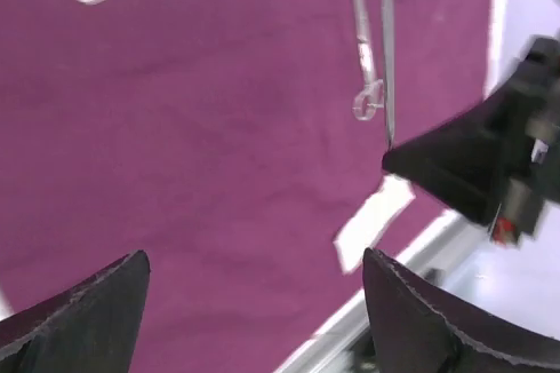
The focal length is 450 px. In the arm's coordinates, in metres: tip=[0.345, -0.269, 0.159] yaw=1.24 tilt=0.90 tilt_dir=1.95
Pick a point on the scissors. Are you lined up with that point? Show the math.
Scissors: pixel (376, 95)
Where the gripper would land if lowered straight down: (86, 168)
Offset right in the image ≈ 0.281 m
Offset up in the image ≈ 0.018 m
Image right, in the arm's axes = (cos(yaw), sin(yaw)) = (cos(1.24), sin(1.24)) = (0.325, 0.946)
Image up, in the arm's axes = (-sin(yaw), cos(yaw)) = (-0.946, 0.325)
Move = offset right × image right + offset up × image up = 0.281 × (0.325, 0.946) + 0.018 × (-0.946, 0.325) = (0.074, 0.272) m
Target = tip + move = (0.345, -0.269) + (0.074, 0.272) = (0.419, 0.003) m
Distance to move = √(0.074² + 0.272²) = 0.282 m
Lined up (within 0.02 m)? 0.282 ≥ 0.02, so no
